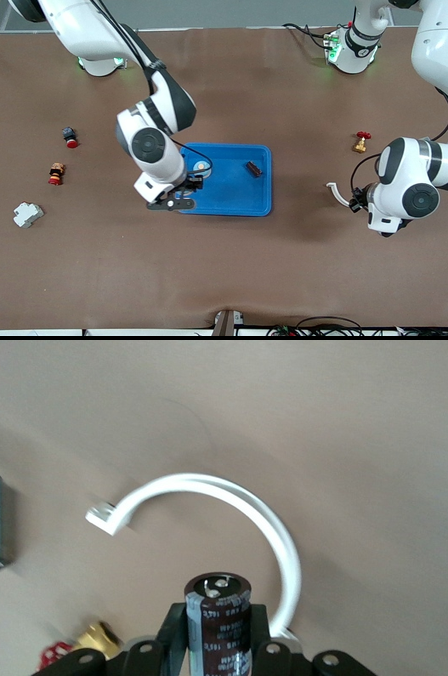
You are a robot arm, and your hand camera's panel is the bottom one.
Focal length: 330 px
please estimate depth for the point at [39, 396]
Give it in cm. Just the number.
27.3
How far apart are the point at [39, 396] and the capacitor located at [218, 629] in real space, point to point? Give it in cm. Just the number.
24.5
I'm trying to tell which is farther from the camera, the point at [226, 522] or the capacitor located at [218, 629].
point at [226, 522]
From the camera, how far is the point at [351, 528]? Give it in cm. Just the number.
23.2
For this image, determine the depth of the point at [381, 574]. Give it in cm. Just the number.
23.6
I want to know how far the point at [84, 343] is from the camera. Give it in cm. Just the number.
24.7
